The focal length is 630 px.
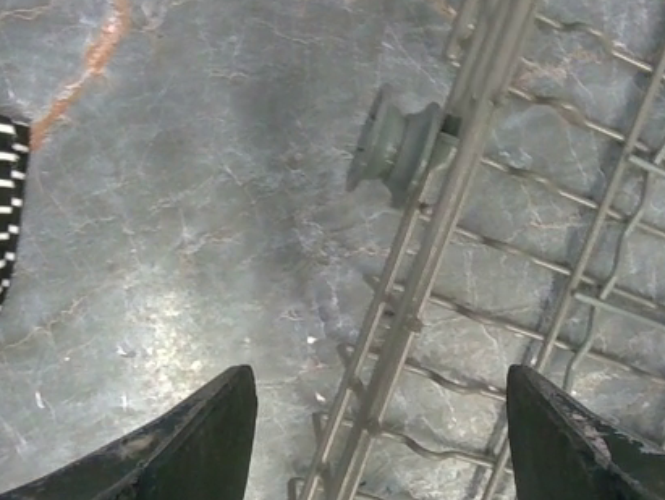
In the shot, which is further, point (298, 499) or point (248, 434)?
point (298, 499)

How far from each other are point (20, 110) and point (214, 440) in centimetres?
17.0

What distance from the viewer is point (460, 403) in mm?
255

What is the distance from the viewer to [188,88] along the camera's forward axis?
0.237 metres

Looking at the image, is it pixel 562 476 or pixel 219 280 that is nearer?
pixel 562 476

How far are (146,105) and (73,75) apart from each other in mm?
26

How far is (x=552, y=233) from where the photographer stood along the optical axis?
251 millimetres

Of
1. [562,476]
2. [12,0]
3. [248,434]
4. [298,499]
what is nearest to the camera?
[562,476]

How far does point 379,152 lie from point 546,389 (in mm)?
71

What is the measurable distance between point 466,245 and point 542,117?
5.8 cm

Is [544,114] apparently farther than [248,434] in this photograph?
Yes

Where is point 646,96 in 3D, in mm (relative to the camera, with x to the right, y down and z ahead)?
(127, -62, 248)

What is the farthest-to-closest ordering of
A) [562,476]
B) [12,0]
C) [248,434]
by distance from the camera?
[12,0] > [248,434] > [562,476]

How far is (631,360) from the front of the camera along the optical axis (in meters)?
0.258

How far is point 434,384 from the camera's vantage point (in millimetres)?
254

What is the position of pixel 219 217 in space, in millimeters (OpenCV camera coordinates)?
(-42, -12, 242)

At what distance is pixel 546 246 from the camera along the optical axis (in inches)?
9.89

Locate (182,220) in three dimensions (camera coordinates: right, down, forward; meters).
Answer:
(-0.055, -0.010, 0.241)

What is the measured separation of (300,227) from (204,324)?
5.2cm

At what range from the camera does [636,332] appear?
257 millimetres

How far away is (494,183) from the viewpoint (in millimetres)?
247

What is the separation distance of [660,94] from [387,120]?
15.3 cm

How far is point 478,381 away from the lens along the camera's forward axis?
0.255m
